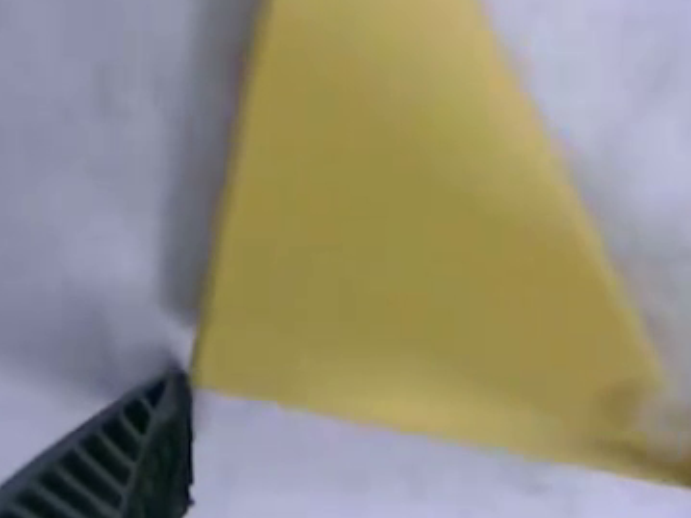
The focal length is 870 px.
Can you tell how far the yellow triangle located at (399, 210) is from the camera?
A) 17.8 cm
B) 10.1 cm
B
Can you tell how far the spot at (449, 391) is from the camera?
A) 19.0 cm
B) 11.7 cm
B
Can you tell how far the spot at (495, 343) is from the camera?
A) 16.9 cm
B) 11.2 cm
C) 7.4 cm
B
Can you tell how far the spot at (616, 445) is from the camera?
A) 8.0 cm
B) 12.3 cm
B
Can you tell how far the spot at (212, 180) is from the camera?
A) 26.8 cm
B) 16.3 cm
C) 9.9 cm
C
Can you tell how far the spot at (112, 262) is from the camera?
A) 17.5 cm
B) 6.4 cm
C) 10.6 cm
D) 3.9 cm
C
